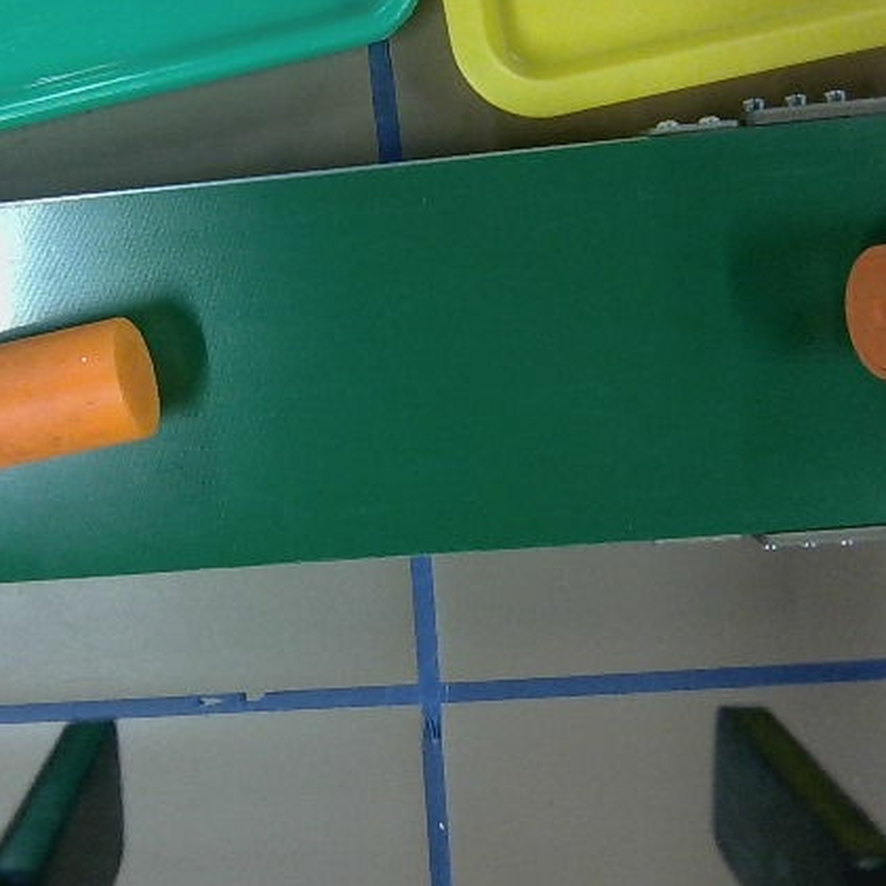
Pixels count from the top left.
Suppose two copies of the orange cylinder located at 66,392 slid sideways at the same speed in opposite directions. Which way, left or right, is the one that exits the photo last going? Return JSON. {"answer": "right"}
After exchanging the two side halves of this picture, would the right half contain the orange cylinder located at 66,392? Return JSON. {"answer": "yes"}
